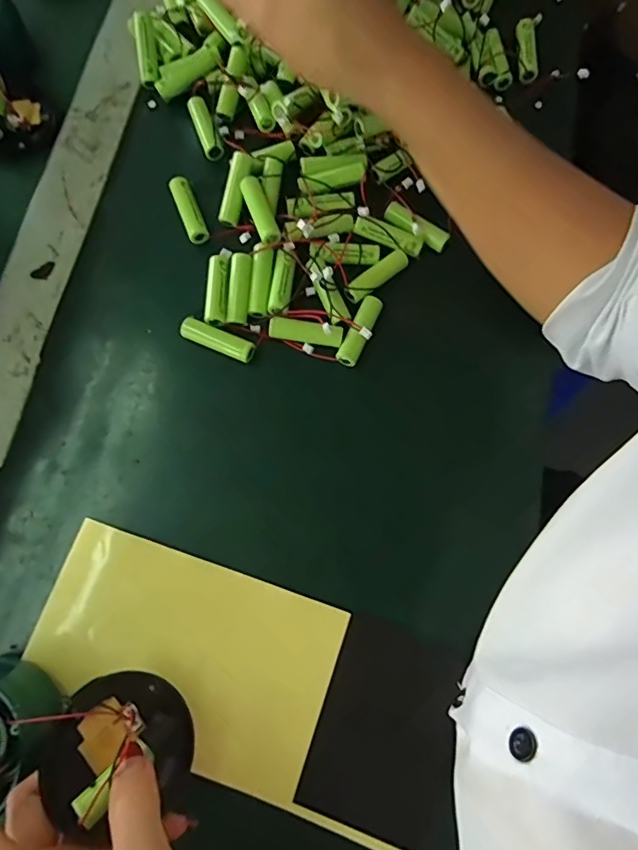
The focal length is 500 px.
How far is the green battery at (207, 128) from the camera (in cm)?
39.1
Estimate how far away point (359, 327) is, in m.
0.34
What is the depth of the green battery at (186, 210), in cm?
36.9
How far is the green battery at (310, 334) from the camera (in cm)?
34.3
